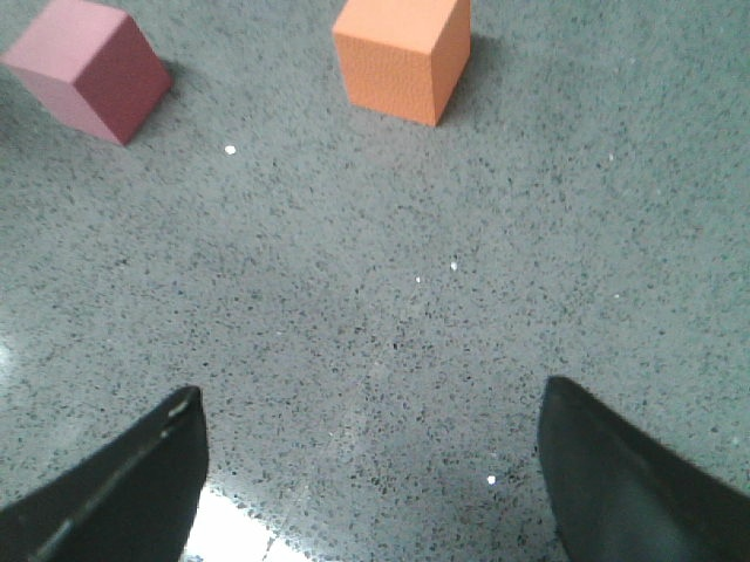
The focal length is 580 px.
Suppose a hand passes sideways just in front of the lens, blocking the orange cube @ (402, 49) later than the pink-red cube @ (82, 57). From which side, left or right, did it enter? left
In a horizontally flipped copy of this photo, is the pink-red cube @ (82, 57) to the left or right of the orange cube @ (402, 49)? right
